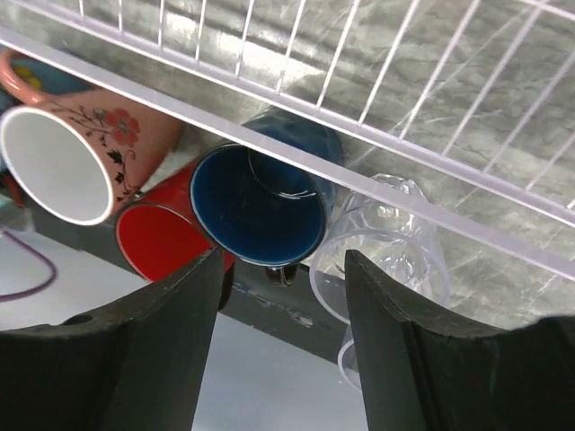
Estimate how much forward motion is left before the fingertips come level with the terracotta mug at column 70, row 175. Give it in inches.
3.8
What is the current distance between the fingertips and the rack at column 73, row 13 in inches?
8.3
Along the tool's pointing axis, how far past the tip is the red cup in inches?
3.8
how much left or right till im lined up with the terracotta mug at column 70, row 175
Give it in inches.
left: 6.0
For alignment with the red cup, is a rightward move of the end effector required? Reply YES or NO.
NO
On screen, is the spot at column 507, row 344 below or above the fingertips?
below
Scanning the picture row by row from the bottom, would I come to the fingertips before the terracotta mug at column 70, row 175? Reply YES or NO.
YES
